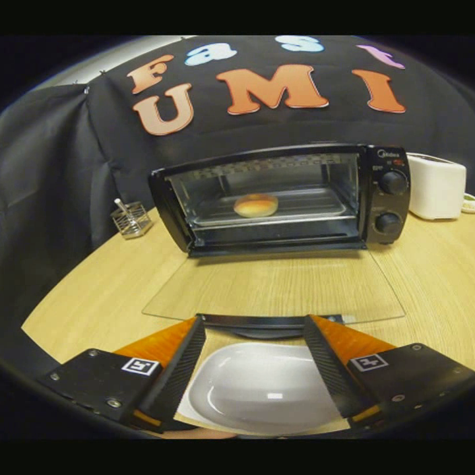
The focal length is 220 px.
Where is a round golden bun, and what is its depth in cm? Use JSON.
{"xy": [256, 205], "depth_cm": 34.5}
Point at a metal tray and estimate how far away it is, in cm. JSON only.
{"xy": [313, 204], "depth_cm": 36.1}
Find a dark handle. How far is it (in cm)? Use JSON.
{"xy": [263, 323], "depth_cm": 19.8}
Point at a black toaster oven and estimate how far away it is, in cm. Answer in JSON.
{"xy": [382, 190], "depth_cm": 25.0}
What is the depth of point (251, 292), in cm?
30.9
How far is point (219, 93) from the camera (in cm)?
61.3
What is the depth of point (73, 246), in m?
0.850
